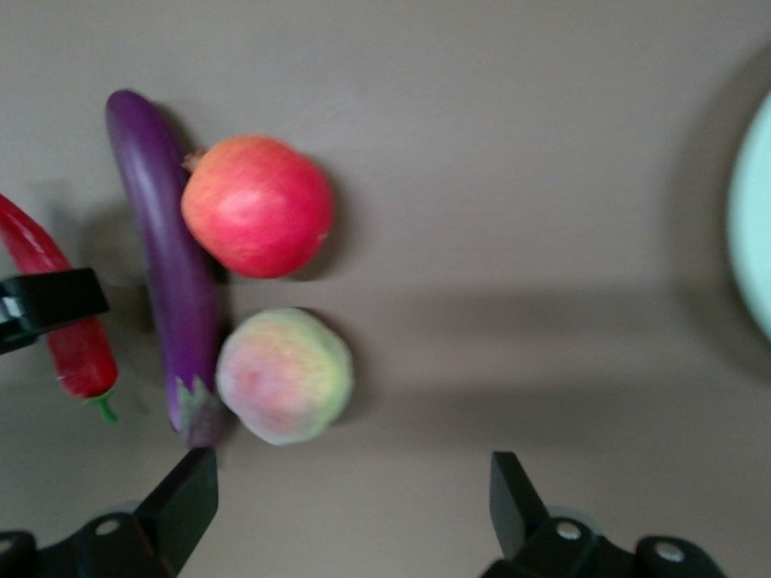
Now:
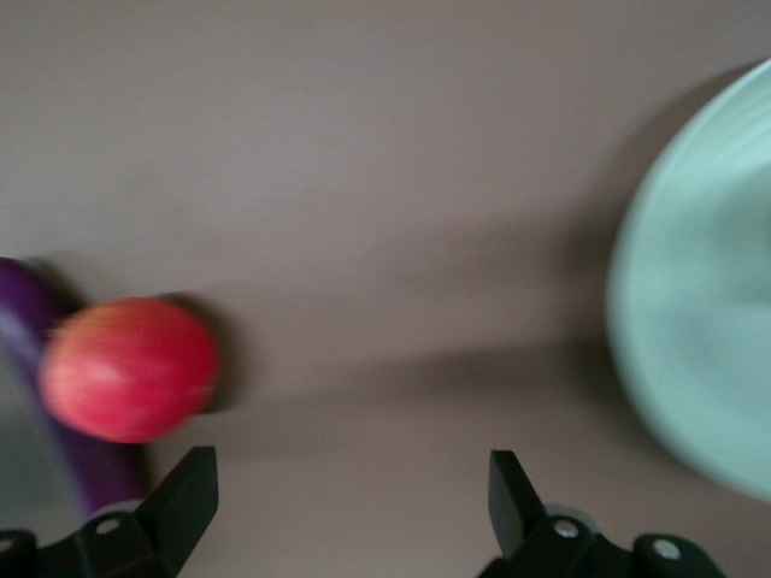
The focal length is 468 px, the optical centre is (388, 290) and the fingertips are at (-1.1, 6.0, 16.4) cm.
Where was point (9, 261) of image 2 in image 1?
[138, 96]
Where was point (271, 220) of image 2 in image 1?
[402, 90]
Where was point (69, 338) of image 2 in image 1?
[208, 163]
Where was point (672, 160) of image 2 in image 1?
out of view
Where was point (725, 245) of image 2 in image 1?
out of view
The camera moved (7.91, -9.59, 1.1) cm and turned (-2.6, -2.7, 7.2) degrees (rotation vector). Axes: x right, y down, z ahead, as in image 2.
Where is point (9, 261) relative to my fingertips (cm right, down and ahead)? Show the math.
In image 1: (138, 96)
Lens distortion: small
With the camera's turn undone = (138, 96) rotated by (2.6, 2.7, -7.2) degrees = (138, 107)
Parallax in y = 107 - 261 = -154 px
Pixels from centre = 107 - 290 = -183 px
Depth = (focal length * move down - pixels from centre * move ahead) / parallax = (468 * (-9.59) - (-183) * 1.1) / (-154) = (-4488.12 - (-201.3)) / (-154) = -4286.82 / (-154) = 27.8 cm
Right of the camera ≈ -22.8 cm
Down from the camera ≈ -1.8 cm
Offset = (right, down, depth) - fingertips = (-22.8, -1.8, 27.8) - (-1.1, 6.0, 16.4) = (-21.7, -7.8, 11.4) cm
Between the fingers? no
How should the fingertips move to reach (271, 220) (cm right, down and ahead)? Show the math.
In image 1: (402, 90)
Lens distortion: small
With the camera's turn undone = (402, 90) rotated by (2.6, 2.7, -7.2) degrees = (397, 63)
Parallax in y = 63 - 220 = -157 px
Pixels from centre = 63 - 290 = -227 px
Depth = (focal length * move down - pixels from centre * move ahead) / parallax = (468 * (-9.59) - (-227) * 1.1) / (-157) = (-4488.12 - (-249.7)) / (-157) = -4238.42 / (-157) = 27.0 cm
Right of the camera = (x - centre x) * depth / focal length = (271 - 388) * 27.0 / 468 = -6.8 cm
Down from the camera = (y - centre y) * depth / focal length = (220 - 290) * 27.0 / 468 = -4.0 cm
Offset = (right, down, depth) - fingertips = (-6.8, -4.0, 27.0) - (-1.1, 6.0, 16.4) = (-5.7, -10.0, 10.6) cm
Between the fingers? no
